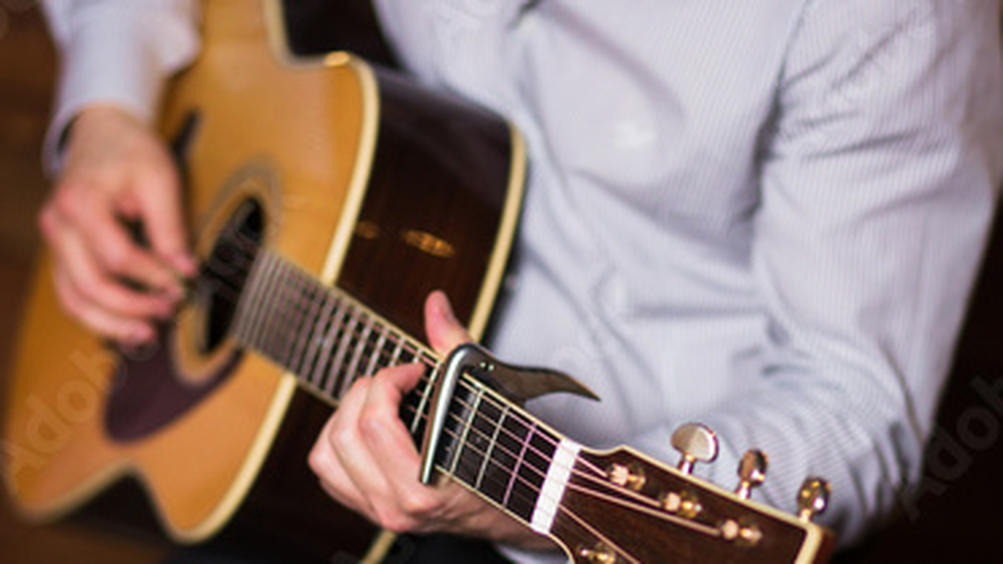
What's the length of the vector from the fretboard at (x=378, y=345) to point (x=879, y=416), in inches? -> 15.0 inches
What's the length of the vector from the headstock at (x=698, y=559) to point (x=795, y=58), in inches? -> 17.8 inches
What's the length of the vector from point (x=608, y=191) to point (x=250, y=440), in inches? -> 13.8 inches
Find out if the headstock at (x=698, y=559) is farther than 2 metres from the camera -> No
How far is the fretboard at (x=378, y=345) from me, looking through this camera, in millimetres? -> 1676 millimetres
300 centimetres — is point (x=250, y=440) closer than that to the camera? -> Yes
